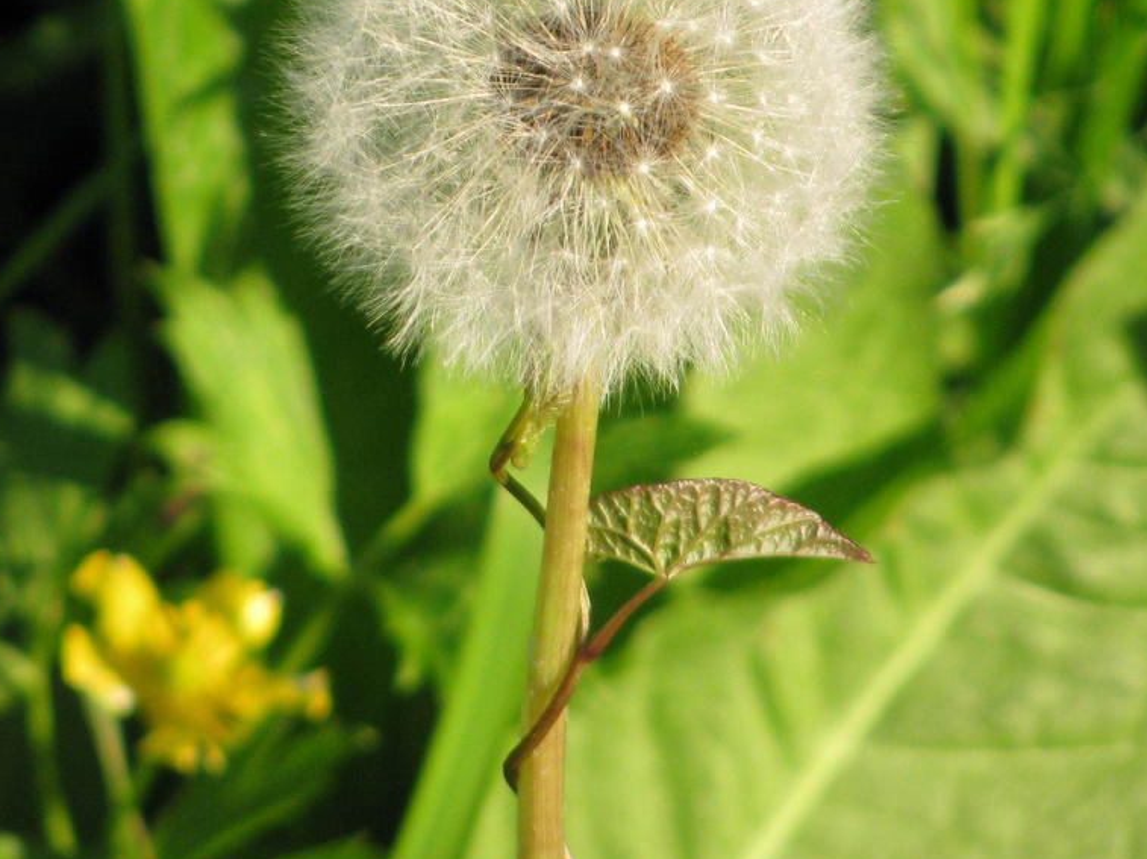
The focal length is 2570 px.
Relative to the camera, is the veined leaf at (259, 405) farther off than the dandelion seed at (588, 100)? Yes
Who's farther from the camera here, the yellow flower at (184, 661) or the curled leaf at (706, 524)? The yellow flower
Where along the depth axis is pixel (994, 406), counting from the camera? 256 millimetres
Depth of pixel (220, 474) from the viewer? 230 millimetres
